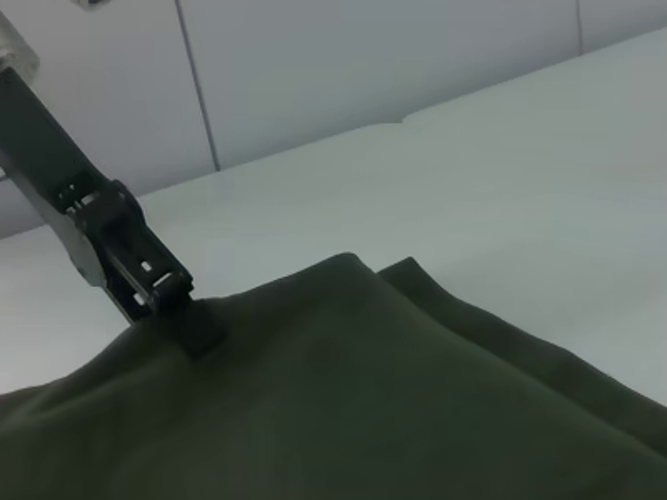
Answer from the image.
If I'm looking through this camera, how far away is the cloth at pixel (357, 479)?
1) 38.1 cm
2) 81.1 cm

1)

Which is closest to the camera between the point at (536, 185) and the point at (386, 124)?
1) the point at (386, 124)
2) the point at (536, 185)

2)

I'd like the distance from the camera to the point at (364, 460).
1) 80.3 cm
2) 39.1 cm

2)

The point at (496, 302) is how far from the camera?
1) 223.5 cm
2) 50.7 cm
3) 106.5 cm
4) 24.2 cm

2)

